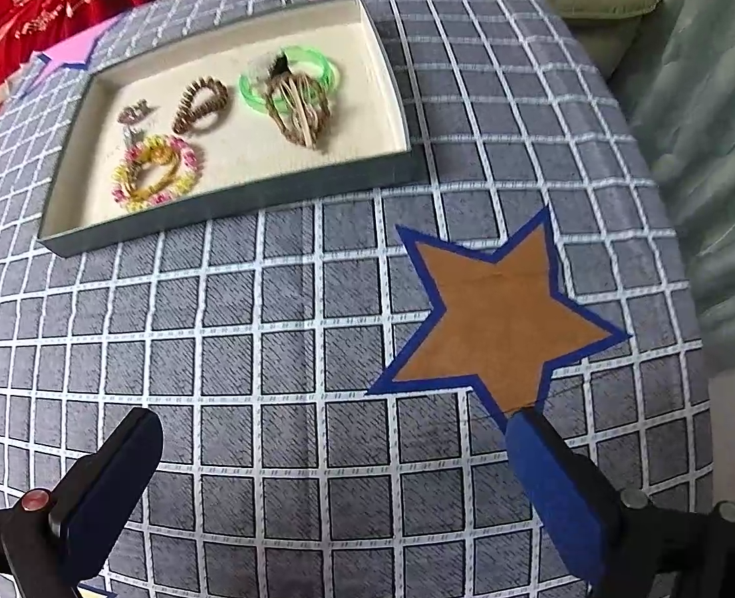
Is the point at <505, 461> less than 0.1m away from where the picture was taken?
No
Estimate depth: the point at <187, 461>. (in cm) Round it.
Its depth is about 22cm.
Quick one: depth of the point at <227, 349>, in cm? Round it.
24cm from the camera.
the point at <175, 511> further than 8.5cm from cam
Yes
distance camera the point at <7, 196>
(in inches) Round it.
It's roughly 12in from the lens.
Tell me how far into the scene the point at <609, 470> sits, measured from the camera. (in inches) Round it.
It's 8in away.
